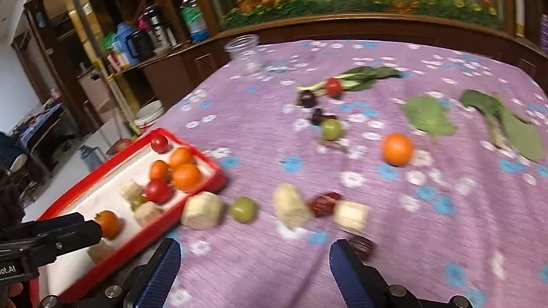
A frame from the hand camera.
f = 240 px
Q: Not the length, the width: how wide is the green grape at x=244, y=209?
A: 27 mm, roughly.
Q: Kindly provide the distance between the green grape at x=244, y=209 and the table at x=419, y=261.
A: Best guess: 166 mm.
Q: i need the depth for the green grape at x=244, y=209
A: Approximately 230 mm.
